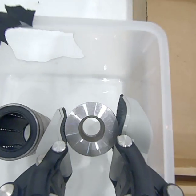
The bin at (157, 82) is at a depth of 0.125 meters.
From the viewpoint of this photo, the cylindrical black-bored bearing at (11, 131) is 0.148 meters away.
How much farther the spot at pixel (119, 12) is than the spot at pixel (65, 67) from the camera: 0.057 meters.
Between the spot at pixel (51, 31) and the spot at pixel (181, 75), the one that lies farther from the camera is the spot at pixel (181, 75).
